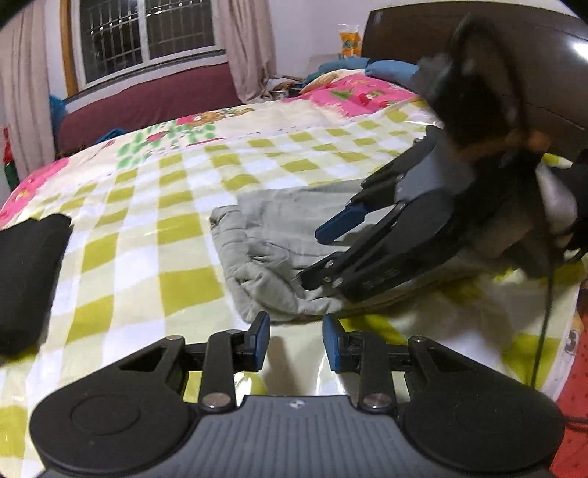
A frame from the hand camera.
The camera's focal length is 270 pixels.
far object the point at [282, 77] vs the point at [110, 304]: The point at [282, 77]
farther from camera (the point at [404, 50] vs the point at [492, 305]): The point at [404, 50]
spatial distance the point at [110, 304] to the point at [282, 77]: 2339 millimeters
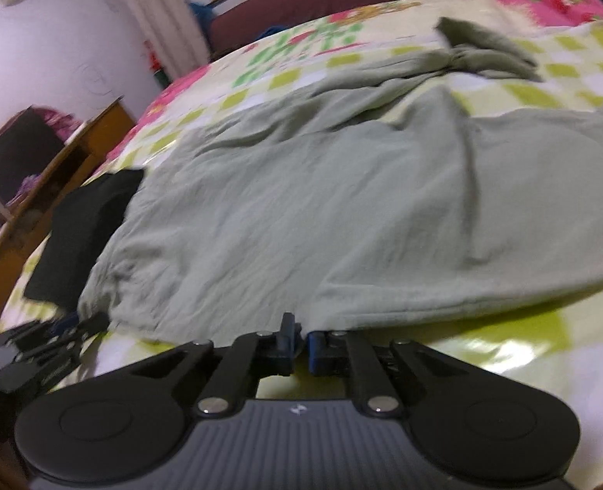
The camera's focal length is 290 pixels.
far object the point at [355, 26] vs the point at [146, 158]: The point at [355, 26]
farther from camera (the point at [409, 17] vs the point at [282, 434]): The point at [409, 17]
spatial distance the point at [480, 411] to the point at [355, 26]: 695 millimeters
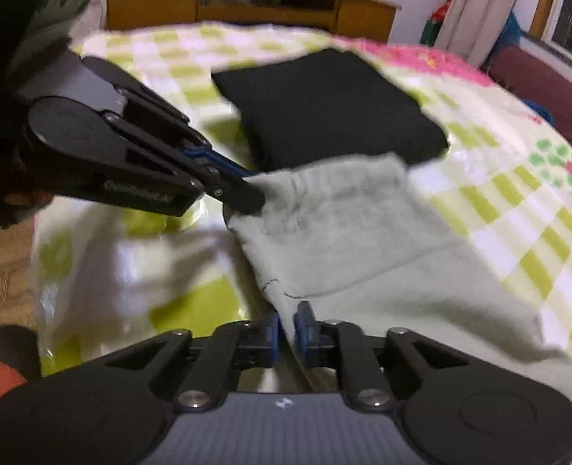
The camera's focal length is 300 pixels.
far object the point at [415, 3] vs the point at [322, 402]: The point at [415, 3]
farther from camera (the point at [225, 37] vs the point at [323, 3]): The point at [323, 3]
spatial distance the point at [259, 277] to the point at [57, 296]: 146 millimeters
